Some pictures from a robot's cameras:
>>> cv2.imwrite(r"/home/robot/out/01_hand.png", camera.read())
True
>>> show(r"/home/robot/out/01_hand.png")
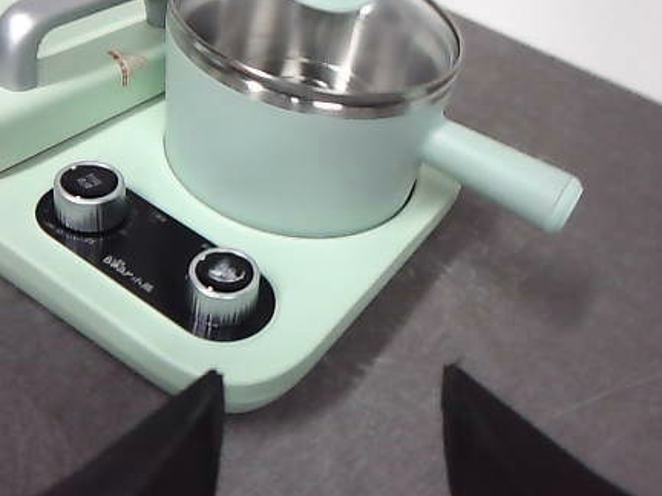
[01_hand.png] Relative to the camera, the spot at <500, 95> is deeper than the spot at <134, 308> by 33.4 cm.
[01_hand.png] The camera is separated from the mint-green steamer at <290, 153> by 33.2 cm.
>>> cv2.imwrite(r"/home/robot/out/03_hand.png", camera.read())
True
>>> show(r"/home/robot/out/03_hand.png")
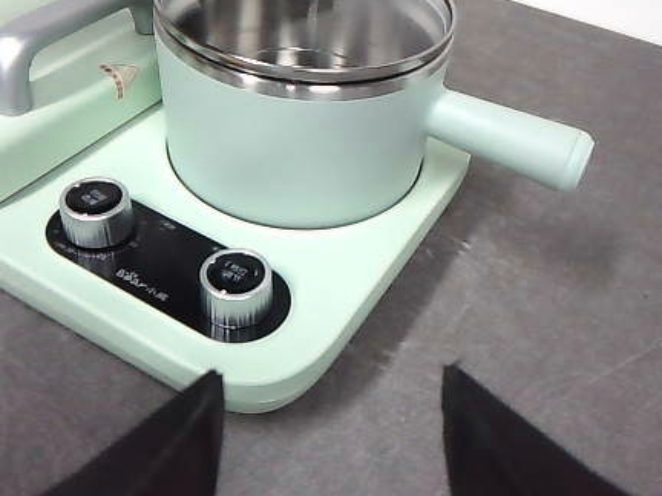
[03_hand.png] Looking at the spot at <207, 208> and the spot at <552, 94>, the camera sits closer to the spot at <207, 208>.
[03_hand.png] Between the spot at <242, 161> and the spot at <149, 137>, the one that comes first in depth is the spot at <242, 161>.
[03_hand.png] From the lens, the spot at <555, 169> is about 33.0 cm away.
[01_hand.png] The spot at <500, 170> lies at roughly 34.9 cm from the camera.
